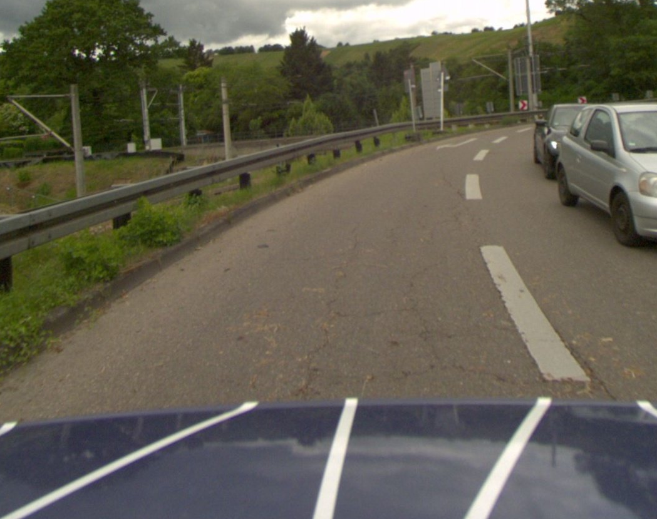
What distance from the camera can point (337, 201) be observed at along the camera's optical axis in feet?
34.4

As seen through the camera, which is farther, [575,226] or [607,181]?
[575,226]

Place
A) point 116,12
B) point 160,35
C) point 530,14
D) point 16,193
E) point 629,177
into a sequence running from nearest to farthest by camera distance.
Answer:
point 629,177 → point 530,14 → point 16,193 → point 116,12 → point 160,35

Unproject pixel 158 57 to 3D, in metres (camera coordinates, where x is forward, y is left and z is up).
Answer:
(70.66, 21.95, 25.69)

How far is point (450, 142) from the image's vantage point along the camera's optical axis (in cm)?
2274

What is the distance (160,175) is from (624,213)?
46.3 metres

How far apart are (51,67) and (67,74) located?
2104 mm

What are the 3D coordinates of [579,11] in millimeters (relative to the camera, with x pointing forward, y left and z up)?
(65648, -31755, 30709)

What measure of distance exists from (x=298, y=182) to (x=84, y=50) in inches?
2390

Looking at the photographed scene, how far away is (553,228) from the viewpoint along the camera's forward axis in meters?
7.70

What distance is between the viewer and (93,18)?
5796 cm

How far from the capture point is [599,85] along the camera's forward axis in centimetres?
6827

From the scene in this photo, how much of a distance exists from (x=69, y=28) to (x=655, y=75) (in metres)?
66.6

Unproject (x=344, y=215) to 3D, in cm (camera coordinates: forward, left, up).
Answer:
(902, -25, 71)

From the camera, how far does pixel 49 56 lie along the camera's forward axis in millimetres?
58604

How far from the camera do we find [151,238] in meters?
6.37

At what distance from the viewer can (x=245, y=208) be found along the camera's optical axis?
9146mm

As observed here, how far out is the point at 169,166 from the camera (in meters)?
49.1

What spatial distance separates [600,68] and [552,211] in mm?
72556

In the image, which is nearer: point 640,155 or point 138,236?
point 138,236

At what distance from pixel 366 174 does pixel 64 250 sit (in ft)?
29.8

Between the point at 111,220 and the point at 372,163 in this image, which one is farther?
the point at 372,163

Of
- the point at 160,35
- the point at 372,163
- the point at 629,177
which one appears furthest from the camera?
the point at 160,35
